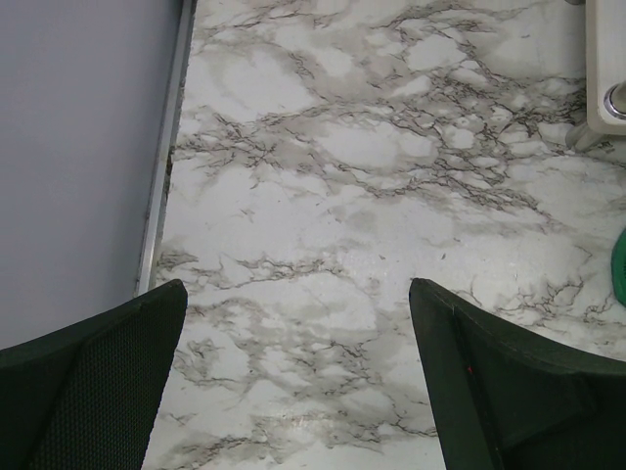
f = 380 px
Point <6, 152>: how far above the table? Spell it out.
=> One hundred forty-nine millimetres.
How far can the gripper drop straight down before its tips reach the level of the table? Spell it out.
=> Two hundred eight millimetres.
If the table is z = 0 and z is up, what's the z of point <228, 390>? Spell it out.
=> Zero millimetres.
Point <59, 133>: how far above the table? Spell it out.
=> One hundred ten millimetres.
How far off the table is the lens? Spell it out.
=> Three hundred fifty-six millimetres.
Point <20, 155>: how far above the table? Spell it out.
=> One hundred thirty-nine millimetres.
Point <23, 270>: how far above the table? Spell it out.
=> One hundred twelve millimetres.
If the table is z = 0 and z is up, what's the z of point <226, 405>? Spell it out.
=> Zero millimetres.
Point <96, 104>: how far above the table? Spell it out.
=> Seventy-eight millimetres.
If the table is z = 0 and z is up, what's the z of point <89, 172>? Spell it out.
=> Sixty-six millimetres.
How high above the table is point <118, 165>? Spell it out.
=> Twenty-nine millimetres.
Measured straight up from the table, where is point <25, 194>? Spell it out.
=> One hundred twenty-six millimetres.
